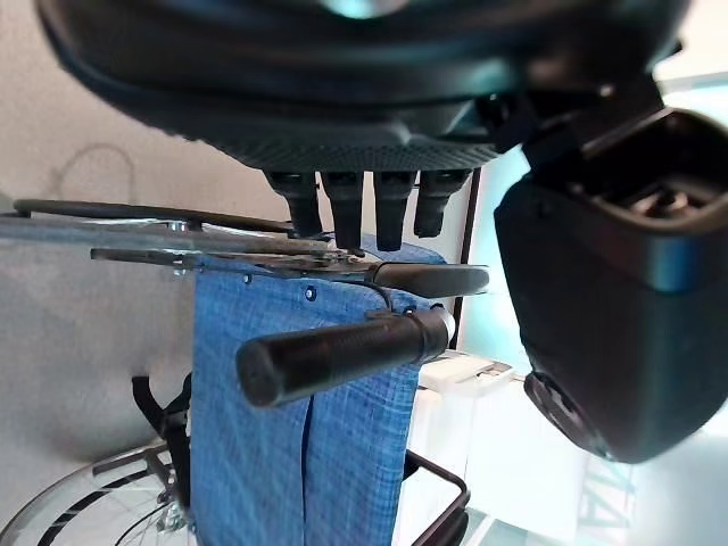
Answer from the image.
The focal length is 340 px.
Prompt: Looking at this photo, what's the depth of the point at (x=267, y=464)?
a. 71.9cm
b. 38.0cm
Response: b.

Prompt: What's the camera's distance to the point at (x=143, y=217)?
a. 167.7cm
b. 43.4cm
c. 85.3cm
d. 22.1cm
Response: b.

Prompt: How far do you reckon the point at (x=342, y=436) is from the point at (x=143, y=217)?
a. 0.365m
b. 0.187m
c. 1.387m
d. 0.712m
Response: a.

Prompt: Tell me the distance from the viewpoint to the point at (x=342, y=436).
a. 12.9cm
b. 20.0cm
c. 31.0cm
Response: c.

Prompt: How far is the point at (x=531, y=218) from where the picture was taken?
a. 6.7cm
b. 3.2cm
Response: a.

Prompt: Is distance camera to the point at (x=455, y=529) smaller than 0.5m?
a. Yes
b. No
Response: b.

